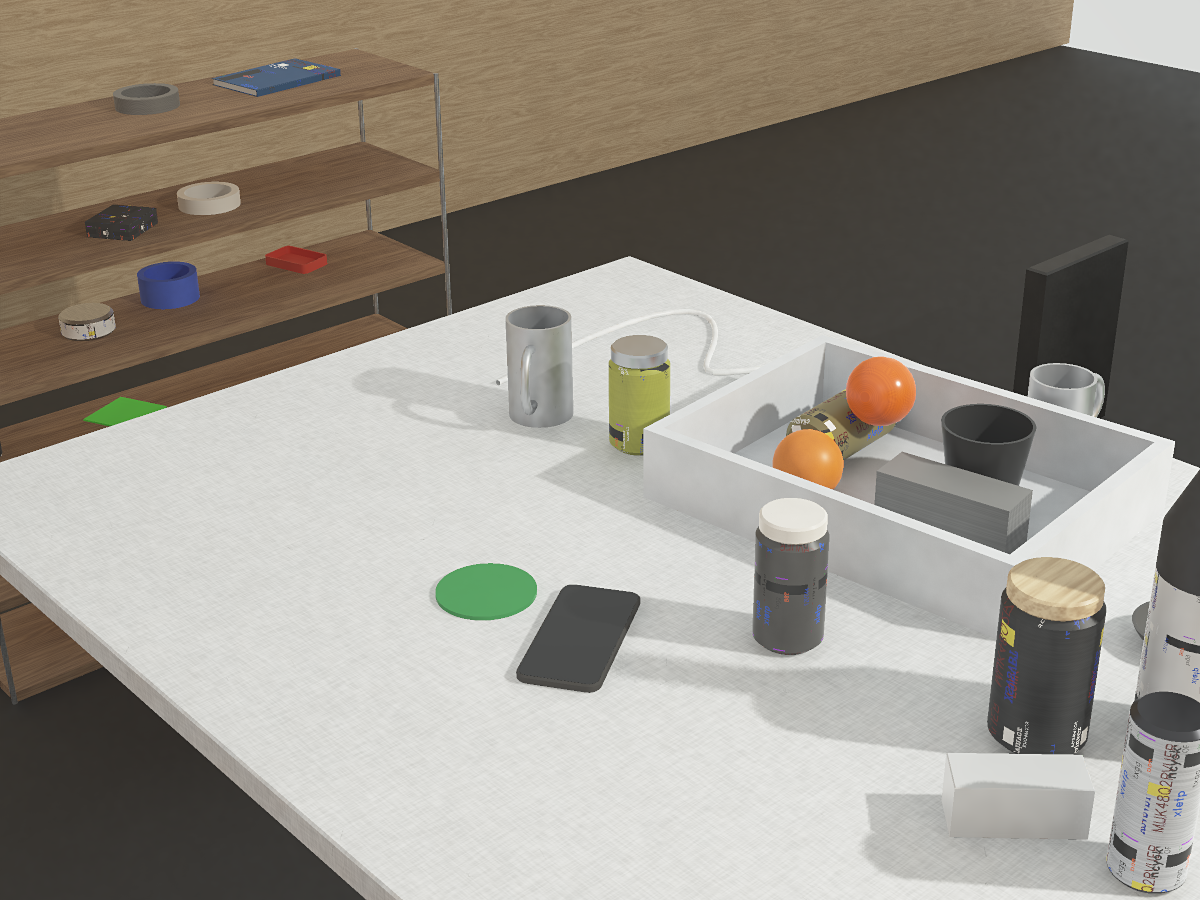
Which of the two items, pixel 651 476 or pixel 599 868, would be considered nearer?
pixel 599 868

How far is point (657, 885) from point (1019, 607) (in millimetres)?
332

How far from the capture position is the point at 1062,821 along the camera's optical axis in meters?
1.176

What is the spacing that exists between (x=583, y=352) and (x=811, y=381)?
302 millimetres

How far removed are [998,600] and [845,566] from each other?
0.153 metres

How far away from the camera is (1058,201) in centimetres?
484.0

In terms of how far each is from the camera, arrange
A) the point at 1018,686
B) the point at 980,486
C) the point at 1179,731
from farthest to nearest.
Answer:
1. the point at 980,486
2. the point at 1018,686
3. the point at 1179,731

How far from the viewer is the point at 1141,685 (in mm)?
1259

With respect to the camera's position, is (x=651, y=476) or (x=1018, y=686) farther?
(x=651, y=476)

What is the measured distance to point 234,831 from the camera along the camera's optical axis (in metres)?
2.395

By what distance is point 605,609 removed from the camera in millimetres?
1447

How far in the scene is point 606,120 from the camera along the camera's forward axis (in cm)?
509.7

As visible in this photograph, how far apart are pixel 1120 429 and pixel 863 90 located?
14.561 ft

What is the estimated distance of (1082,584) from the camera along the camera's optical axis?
48.20 inches

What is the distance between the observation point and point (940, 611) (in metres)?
1.443

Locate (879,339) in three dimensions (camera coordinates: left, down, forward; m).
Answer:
(-0.660, -0.261, 3.956)

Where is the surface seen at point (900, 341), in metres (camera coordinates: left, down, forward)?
(-0.708, -0.256, 3.943)
